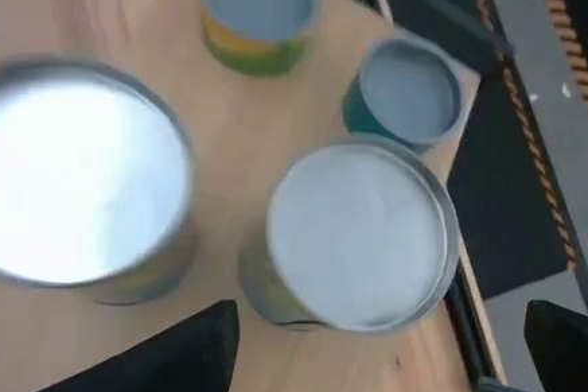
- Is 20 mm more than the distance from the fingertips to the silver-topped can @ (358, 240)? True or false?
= False.
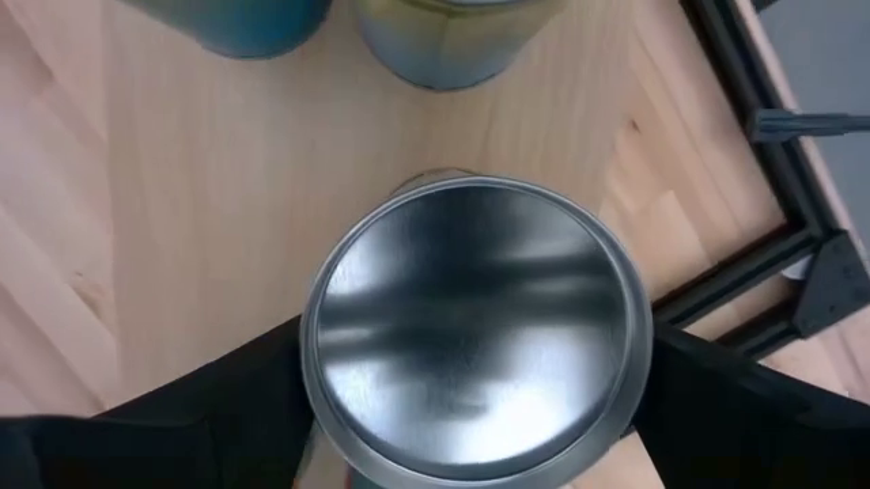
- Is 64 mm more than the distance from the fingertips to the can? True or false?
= True.
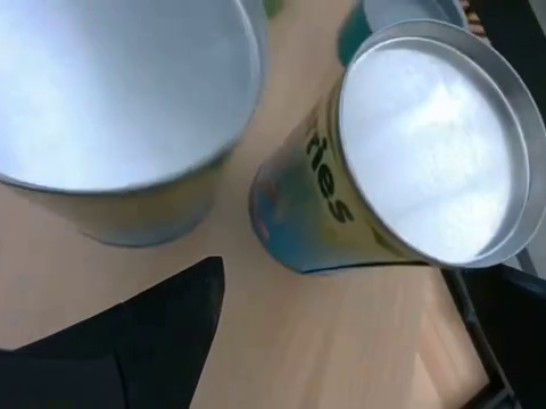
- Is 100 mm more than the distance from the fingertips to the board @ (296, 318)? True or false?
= True.
